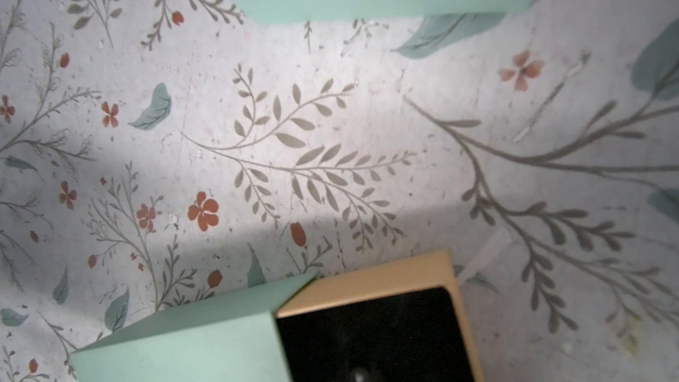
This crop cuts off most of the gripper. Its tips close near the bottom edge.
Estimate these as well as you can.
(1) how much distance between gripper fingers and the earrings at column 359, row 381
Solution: Approx. 0.5 inches
